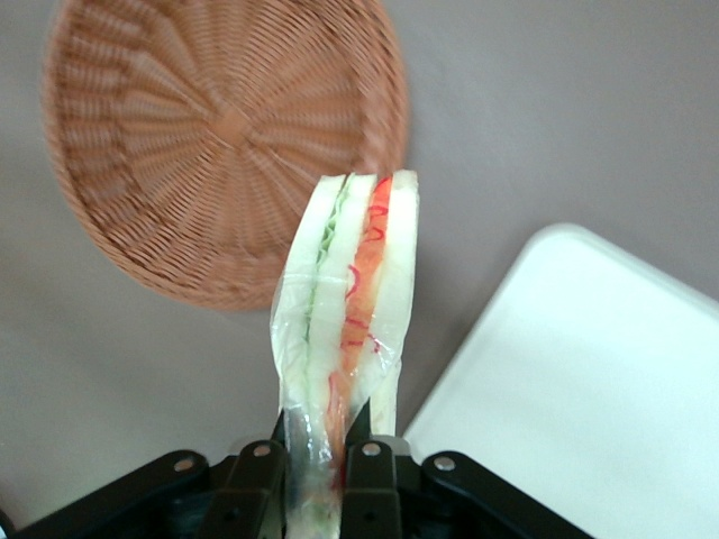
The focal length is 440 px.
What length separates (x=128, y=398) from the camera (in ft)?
1.473

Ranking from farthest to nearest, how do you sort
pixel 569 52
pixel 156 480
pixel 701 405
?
1. pixel 701 405
2. pixel 569 52
3. pixel 156 480

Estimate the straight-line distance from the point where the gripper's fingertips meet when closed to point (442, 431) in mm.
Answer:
270

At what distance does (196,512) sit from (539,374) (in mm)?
339

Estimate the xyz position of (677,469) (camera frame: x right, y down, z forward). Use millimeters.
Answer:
(275, 170, 378)

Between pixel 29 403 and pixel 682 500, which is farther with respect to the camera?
pixel 29 403

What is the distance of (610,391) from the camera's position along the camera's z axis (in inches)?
14.71

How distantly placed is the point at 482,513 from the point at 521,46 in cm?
34.9

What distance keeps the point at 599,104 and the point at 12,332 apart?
23.43 inches

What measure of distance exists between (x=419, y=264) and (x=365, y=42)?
0.178 metres

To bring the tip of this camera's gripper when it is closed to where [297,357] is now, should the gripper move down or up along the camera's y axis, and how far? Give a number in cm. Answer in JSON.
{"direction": "up", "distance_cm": 2.4}

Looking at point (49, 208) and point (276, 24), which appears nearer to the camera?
point (276, 24)

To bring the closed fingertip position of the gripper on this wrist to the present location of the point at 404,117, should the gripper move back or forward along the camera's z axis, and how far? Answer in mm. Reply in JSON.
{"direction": "forward", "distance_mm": 141}

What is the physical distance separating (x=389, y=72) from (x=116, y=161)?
0.254 m

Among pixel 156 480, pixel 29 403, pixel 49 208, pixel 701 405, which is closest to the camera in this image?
pixel 156 480

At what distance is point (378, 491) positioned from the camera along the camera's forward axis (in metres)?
0.094

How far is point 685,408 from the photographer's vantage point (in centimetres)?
36.7

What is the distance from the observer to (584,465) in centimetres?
38.9

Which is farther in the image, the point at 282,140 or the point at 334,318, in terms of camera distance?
the point at 282,140

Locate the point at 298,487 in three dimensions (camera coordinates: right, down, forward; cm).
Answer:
(-1.9, 6.2, 12.7)

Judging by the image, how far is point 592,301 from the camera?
1.189 feet

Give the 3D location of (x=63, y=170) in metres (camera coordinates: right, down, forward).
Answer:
(-0.246, -0.086, 0.356)

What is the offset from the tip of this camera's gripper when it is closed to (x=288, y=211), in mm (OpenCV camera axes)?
(-51, -107, 208)

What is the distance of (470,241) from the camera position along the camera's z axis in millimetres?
370

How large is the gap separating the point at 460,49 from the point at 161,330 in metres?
0.371

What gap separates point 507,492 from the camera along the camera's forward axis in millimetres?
98

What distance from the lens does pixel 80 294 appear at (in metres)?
0.435
